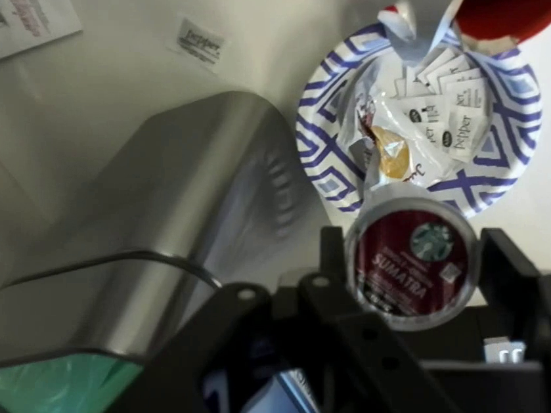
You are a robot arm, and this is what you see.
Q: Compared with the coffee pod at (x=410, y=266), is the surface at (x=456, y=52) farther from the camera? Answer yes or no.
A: yes
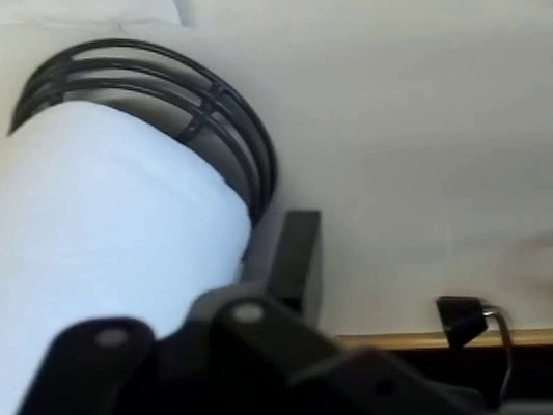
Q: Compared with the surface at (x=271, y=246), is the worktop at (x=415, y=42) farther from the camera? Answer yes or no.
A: no
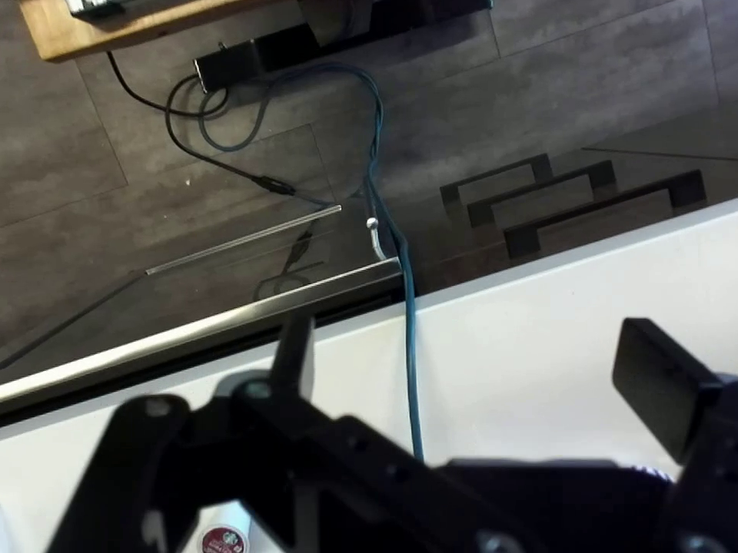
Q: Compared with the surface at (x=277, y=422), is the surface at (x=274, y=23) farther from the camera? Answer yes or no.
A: yes
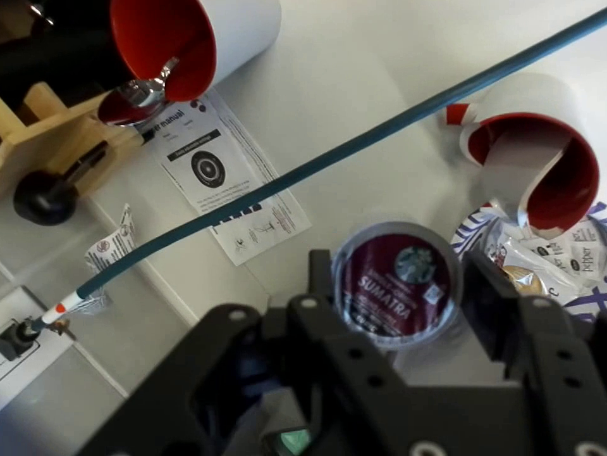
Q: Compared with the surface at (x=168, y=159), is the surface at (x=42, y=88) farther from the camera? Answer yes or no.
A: no
